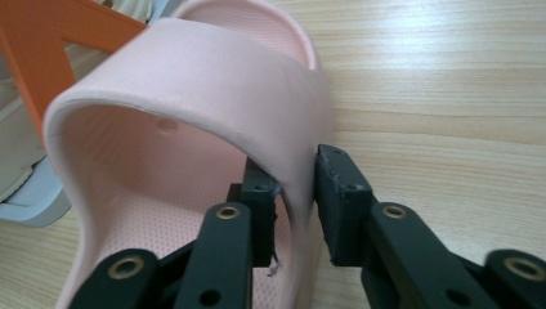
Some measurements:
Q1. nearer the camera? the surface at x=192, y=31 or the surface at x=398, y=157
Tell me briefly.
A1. The surface at x=192, y=31, I think.

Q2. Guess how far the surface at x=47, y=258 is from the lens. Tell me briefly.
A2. 16.7 cm.

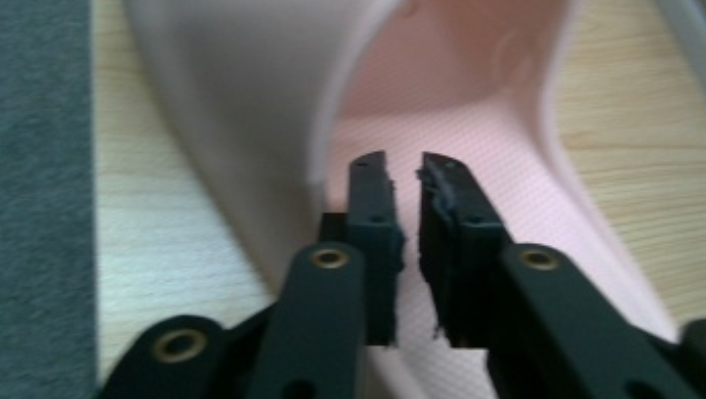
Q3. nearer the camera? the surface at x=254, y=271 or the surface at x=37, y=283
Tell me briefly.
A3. The surface at x=254, y=271, I think.

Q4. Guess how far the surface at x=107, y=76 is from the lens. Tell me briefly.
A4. 13.9 cm.

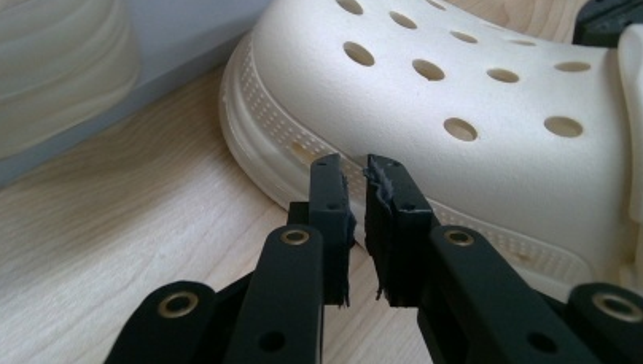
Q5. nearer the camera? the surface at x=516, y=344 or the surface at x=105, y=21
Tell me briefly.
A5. The surface at x=516, y=344, I think.

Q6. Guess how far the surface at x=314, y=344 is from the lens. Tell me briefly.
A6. 4.8 cm.

